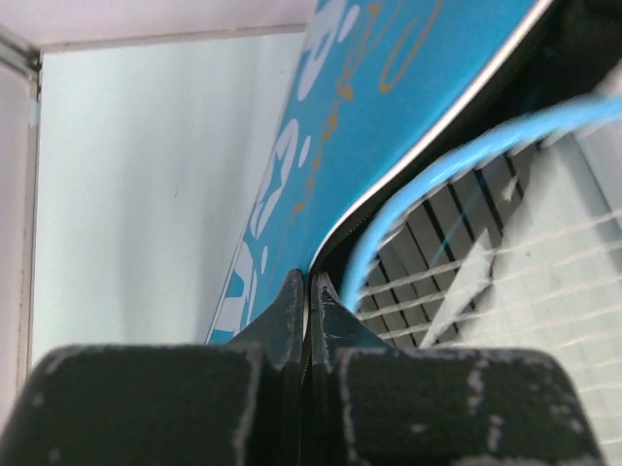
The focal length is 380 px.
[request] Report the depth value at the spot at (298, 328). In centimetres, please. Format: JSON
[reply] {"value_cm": 9}
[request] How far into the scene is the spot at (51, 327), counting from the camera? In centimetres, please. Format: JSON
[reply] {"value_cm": 40}
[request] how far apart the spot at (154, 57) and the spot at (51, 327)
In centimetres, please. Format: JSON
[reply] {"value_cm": 31}
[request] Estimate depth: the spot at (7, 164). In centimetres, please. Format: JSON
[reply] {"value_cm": 44}
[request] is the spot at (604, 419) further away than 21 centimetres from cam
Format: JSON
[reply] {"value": true}
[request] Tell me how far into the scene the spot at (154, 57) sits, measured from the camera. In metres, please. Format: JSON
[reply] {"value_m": 0.41}
